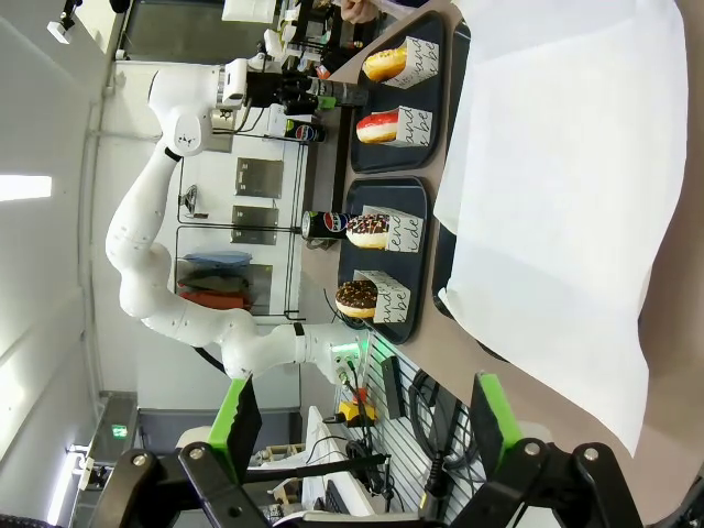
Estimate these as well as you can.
Looking at the spot at pixel <382, 437> and the spot at pixel <598, 391>, the one further back is the spot at pixel <382, 437>.
Looking at the spot at pixel <119, 31> and the spot at pixel <266, 356>, the one further back is the spot at pixel <119, 31>.
Looking at the spot at pixel <626, 435> and the spot at pixel <15, 245>, the one further back is the spot at pixel <15, 245>.
In this image, the depth of the spot at pixel <144, 361> is roughly 3.912 m.
The distance separating the spot at pixel <626, 435> and the spot at pixel <382, 437> is roughly 0.816 m.
